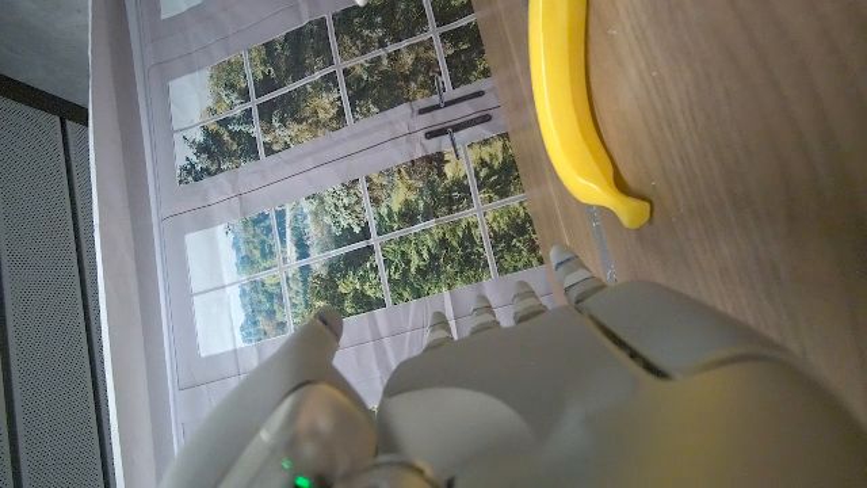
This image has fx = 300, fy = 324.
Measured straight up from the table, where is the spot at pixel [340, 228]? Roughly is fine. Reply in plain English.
Measured up from the table, the spot at pixel [340, 228] is at 343 mm.
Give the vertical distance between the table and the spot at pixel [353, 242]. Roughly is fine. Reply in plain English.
Relative to the table, the height of the spot at pixel [353, 242] is 322 mm.
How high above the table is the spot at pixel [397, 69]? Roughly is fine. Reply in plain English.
The spot at pixel [397, 69] is 164 mm above the table.
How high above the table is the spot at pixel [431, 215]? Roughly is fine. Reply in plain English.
Relative to the table, the height of the spot at pixel [431, 215] is 167 mm.
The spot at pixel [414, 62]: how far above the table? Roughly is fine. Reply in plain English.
Measured up from the table, the spot at pixel [414, 62] is at 129 mm.
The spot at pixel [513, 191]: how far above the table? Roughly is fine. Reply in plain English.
Measured up from the table, the spot at pixel [513, 191] is at 17 mm.
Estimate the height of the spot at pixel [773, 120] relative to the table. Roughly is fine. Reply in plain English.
The spot at pixel [773, 120] is 0 mm above the table.
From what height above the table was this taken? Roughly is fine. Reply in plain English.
The camera is 105 mm above the table.
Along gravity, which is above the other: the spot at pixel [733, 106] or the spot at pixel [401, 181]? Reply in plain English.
Of the spot at pixel [733, 106] and the spot at pixel [401, 181], the spot at pixel [401, 181] is higher.
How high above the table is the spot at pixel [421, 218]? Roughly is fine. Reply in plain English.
Measured up from the table, the spot at pixel [421, 218] is at 187 mm.
